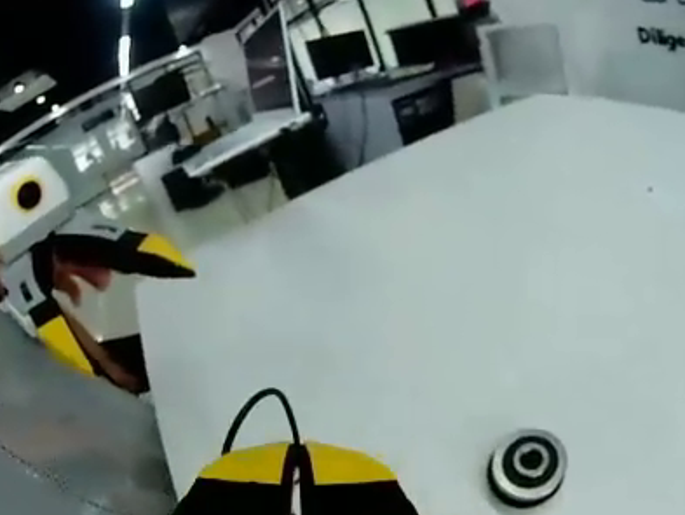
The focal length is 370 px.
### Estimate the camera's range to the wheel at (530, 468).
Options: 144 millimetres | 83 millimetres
144 millimetres

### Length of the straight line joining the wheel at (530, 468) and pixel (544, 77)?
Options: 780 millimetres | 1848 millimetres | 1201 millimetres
1848 millimetres

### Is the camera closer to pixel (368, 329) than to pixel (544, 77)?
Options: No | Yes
Yes

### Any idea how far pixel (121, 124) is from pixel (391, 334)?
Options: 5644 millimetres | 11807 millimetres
5644 millimetres

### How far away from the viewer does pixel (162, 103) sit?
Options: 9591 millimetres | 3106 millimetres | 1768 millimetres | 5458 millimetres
3106 millimetres

